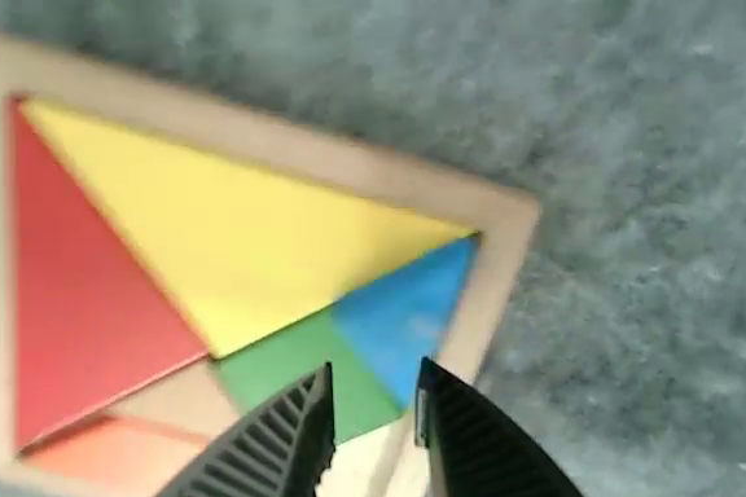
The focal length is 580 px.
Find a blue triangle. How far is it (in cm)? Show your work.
Position in the image: (393, 320)
Edge pixels: (364, 286), (445, 327)
Apparent span = sqrt((445 - 364)**2 + (327 - 286)**2) = 91 px
Actual span ~ 2.2 cm
Depth = focal length * actual span / apparent span = 580 * 2.2 / 91 = 14.0 cm
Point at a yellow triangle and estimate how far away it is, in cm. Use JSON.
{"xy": [253, 249], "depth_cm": 13.5}
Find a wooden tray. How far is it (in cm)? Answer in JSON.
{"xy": [371, 495], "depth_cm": 17.4}
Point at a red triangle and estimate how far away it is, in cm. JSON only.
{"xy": [100, 333], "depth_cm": 14.8}
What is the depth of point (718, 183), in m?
0.13
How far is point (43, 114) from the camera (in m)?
0.12
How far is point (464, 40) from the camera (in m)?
0.12
